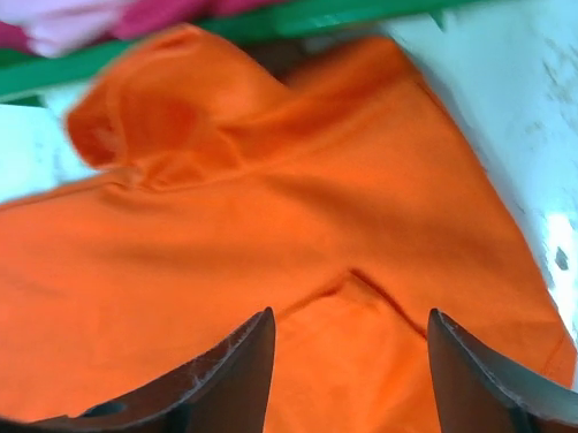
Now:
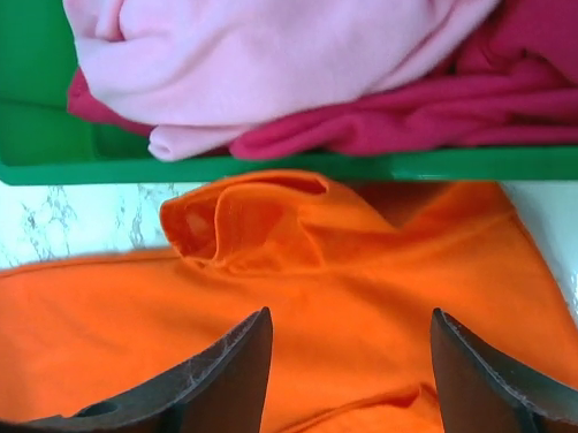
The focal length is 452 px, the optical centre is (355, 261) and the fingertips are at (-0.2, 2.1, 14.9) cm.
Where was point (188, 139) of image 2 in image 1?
[68, 25]
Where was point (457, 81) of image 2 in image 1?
out of view
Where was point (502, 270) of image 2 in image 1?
[416, 141]
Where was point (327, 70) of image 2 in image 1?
out of view
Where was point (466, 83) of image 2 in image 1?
out of view
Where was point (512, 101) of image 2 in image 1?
out of view
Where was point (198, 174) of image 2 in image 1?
[90, 68]
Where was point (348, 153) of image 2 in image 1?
[227, 13]
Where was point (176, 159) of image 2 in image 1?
[64, 54]
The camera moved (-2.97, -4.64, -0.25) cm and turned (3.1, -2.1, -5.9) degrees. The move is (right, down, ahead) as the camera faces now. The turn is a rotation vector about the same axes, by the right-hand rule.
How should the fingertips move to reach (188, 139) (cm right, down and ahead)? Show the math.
Same point in image 1: (68, 25)
Lens distortion: small
Corrected for the turn = (68, 25) rotated by (-3.1, 2.1, 5.9) degrees = (121, 34)
Shift in y = 34 − 139 = -105 px
Pixels from centre = 34 − 261 = -227 px
Depth = (focal length × move down − pixels from centre × move ahead) / shift = (452 × (-4.64) − (-227) × (-0.25)) / (-105) = (-2097.28 − 56.75) / (-105) = -2154.03 / (-105) = 20.5 cm
Right of the camera = (x − centre x) × depth / focal length = (188 − 355) × 20.5 / 452 = -7.6 cm
Down from the camera = (y − centre y) × depth / focal length = (139 − 261) × 20.5 / 452 = -5.5 cm
Offset = (right, down, depth) − fingertips = (-7.6, -5.5, 20.5) − (-0.2, 2.1, 14.9) = (-7.4, -7.6, 5.6) cm
Between the fingers? no
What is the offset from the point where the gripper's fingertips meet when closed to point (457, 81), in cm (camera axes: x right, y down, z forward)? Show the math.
Same point in image 1: out of view, so can't triangulate
Depth by eye ≈ 16.2 cm
Right of the camera = (x − centre x) × depth / focal length = (457 − 355) × 16.2 / 452 = 3.7 cm
Down from the camera = (y − centre y) × depth / focal length = (81 − 261) × 16.2 / 452 = -6.5 cm
Offset = (right, down, depth) − fingertips = (3.7, -6.5, 16.2) − (-0.2, 2.1, 14.9) = (3.9, -8.6, 1.3) cm
Between the fingers? no
